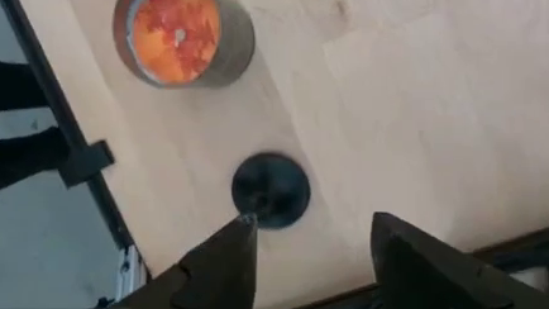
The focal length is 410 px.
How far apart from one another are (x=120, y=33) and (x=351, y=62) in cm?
17.7

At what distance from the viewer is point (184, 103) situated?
36.9 cm

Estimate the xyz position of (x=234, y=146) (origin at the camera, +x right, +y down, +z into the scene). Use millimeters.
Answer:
(-36, -7, 367)

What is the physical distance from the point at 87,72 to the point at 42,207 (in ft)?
3.84

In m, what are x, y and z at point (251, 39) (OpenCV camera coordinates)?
(-0.019, -0.094, 0.334)

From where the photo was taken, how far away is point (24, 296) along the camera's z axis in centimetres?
142.9

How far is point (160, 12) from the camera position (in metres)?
0.27

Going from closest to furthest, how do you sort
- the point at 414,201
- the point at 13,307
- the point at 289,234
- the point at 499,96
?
the point at 499,96 < the point at 414,201 < the point at 289,234 < the point at 13,307

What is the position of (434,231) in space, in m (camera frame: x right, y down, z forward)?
(0.137, 0.065, 0.346)

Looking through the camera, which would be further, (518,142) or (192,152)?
(192,152)

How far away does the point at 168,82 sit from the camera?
0.28m

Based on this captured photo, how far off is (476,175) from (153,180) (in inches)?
11.30

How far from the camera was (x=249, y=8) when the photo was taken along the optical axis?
0.34 metres

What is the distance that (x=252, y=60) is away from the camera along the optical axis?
34.9 cm

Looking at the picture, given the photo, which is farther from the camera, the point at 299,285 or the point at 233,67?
the point at 299,285

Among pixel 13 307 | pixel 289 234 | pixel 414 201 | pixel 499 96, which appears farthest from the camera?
pixel 13 307

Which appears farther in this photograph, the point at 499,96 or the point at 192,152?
the point at 192,152

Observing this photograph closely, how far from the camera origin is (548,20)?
301mm

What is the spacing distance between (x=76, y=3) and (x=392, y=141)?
1.014ft

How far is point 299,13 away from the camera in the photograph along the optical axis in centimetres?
33.5

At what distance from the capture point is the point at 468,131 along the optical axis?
1.069 ft

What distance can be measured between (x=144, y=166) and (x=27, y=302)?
1.39 metres

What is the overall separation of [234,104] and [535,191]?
10.18 inches
